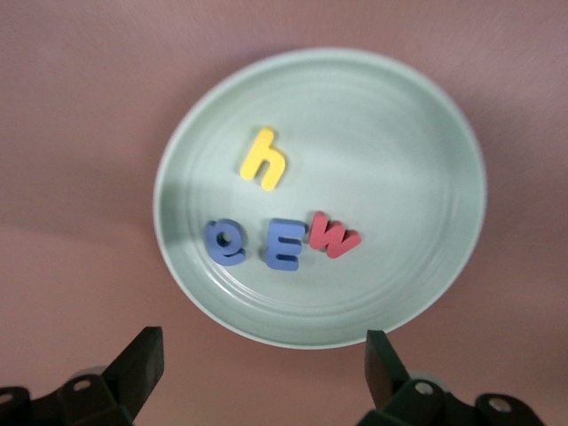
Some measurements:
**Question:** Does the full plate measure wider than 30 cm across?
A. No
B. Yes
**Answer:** A

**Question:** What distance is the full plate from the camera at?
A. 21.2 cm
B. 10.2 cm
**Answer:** A

